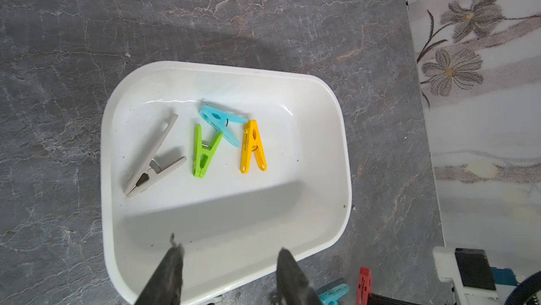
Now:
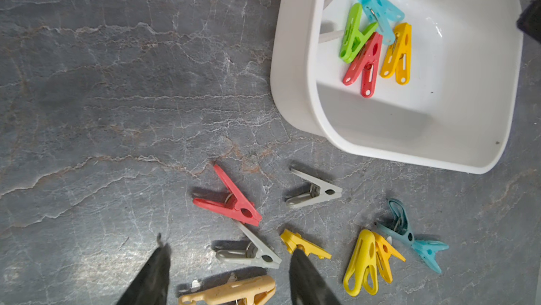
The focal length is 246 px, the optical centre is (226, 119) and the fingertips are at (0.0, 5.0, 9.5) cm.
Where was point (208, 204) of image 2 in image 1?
out of view
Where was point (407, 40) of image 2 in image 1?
[255, 134]
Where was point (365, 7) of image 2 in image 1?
[208, 122]
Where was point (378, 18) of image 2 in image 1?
[220, 128]
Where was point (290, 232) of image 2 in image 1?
out of view
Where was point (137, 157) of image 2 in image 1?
out of view
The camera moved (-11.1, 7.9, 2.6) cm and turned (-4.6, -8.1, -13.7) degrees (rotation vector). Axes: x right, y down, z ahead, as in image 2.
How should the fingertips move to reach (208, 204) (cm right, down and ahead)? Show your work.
Match in image 1: out of view, so can't triangulate
Depth by eye ~ 17.3 cm
Right of the camera ~ -1.2 cm
Down from the camera ~ 5.6 cm
Offset = (right, down, depth) - fingertips = (-1.2, 5.6, 17.3) - (0.0, 5.0, 9.5) = (-1.2, 0.6, 7.8) cm
Between the fingers? no
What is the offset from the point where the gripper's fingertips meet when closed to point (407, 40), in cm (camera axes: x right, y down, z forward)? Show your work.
Match in image 1: (255, 134)
Lens distortion: small
With the camera's turn undone = (255, 134) rotated by (4.6, 8.1, 13.7) degrees = (288, 125)
Shift in x = 288 - 407 = -119 px
Pixels from centre = 288 - 226 = 62 px
Depth = (focal length * move right - pixels from centre * move ahead) / shift = (246 * (-11.1) - 62 * 2.6) / (-119) = (-2730.6 - 161.2) / (-119) = -2891.8 / (-119) = 24.3 cm
Right of the camera ~ 17.9 cm
Down from the camera ~ -7.3 cm
Offset = (right, down, depth) - fingertips = (17.9, -7.3, 24.3) - (0.0, 5.0, 9.5) = (17.9, -12.3, 14.8) cm
Between the fingers? no
